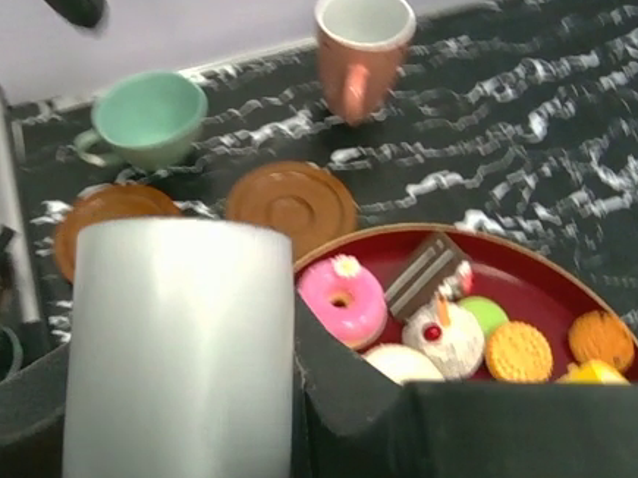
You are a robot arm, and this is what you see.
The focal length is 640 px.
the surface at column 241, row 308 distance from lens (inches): 3
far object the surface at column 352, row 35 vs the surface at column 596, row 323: surface at column 352, row 35
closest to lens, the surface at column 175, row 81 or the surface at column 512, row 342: surface at column 512, row 342
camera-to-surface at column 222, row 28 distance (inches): 26
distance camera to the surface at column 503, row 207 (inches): 22
